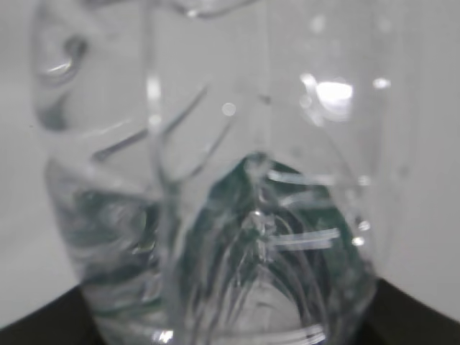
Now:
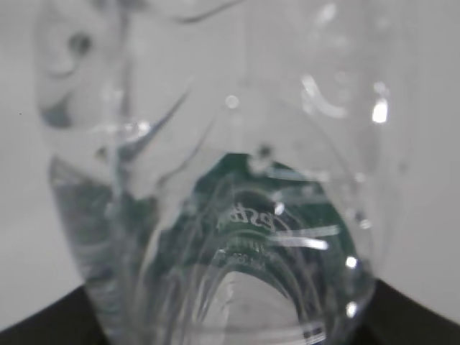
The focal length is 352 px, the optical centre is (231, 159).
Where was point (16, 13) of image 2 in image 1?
[19, 29]
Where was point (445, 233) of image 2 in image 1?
out of view
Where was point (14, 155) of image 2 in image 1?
[29, 168]
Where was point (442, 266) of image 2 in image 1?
out of view
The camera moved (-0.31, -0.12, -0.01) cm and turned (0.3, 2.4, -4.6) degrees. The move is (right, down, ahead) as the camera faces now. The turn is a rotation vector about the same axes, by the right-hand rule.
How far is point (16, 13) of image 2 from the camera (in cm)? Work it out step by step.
Match in image 1: (19, 29)
Lens distortion: small
With the camera's turn undone = (19, 29) rotated by (-0.3, -2.4, 4.6) degrees = (10, 10)
Disparity in x = 10 - 16 = -6 px, too small to triangulate
Estimated depth ≈ 20.7 cm
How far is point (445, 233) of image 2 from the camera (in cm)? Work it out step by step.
Match in image 1: out of view, so can't triangulate
Estimated depth ≈ 37.1 cm
